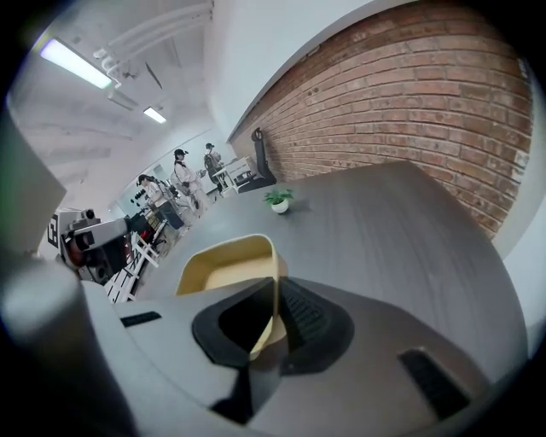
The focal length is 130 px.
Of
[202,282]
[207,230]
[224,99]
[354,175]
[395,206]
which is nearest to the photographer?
[202,282]

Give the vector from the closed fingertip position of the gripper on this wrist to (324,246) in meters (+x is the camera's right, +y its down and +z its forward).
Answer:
(0.119, 0.022, 0.183)

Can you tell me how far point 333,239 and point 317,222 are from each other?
0.262 feet

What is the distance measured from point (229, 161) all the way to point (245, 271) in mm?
5076

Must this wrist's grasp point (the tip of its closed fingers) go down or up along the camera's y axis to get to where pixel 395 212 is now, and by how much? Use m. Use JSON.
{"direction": "up", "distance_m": 0.059}

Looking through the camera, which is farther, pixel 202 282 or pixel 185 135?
pixel 185 135

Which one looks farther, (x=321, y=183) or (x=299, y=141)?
(x=299, y=141)

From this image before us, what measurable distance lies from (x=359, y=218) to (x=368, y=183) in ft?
0.631

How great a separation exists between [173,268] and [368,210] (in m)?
0.745

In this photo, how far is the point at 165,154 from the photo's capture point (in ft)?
10.592

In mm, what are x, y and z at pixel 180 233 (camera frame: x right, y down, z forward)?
(-2427, 473, 2750)

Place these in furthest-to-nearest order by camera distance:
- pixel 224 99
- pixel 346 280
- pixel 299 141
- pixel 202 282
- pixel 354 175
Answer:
pixel 224 99, pixel 299 141, pixel 354 175, pixel 346 280, pixel 202 282

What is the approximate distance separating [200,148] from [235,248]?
4.999 metres

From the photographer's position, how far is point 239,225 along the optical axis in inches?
19.80

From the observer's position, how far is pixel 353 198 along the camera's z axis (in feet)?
1.244

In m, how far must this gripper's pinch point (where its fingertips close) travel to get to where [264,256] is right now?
0.056

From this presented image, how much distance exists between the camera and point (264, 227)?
1.430ft

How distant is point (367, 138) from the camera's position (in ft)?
1.846

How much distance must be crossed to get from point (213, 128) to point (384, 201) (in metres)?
5.155

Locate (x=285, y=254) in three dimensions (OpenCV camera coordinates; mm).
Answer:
(20, 101, 313)

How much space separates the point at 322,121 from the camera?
2.483 feet

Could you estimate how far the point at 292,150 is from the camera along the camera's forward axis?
1295 millimetres

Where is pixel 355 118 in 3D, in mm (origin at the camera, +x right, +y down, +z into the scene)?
(431, -534, 546)

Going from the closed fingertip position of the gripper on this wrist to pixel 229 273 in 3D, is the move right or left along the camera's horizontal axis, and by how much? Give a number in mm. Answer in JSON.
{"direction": "left", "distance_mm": 62}

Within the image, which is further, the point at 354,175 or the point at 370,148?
the point at 370,148

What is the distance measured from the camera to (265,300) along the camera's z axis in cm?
9.2

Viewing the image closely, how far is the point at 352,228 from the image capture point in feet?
0.966
